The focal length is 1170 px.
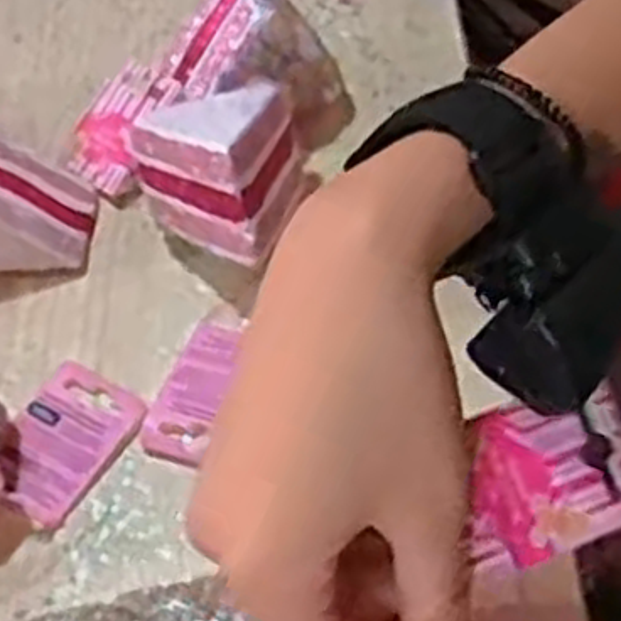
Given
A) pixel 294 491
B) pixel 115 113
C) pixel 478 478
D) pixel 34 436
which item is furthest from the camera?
pixel 115 113

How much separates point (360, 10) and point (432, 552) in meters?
0.352

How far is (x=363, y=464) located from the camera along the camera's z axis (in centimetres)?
28.7

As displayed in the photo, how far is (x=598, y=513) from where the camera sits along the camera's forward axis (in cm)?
32.8

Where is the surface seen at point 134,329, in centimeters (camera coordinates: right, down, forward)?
(-7.3, 0.8, 49.5)

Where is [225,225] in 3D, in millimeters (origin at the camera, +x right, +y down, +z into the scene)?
(-32, -32, 445)

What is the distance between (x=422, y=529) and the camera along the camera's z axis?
0.964ft

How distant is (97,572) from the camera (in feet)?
1.404

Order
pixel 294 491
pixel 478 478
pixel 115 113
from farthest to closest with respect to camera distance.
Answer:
pixel 115 113
pixel 478 478
pixel 294 491

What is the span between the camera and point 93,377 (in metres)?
0.477

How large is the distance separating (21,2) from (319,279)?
409 millimetres

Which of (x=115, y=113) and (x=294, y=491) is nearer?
(x=294, y=491)

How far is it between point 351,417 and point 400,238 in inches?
1.86

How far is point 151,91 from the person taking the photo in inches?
21.08

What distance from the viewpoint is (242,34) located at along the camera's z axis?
50.0cm

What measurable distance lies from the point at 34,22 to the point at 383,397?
15.71 inches

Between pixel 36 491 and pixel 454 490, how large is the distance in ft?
0.681

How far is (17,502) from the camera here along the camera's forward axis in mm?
443

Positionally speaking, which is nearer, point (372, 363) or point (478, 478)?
point (372, 363)

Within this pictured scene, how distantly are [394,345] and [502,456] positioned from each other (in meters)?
0.063

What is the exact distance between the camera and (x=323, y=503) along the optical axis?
285 millimetres

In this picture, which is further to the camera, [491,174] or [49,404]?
[49,404]

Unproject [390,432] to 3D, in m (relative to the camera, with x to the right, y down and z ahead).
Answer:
(0.020, 0.030, 0.288)
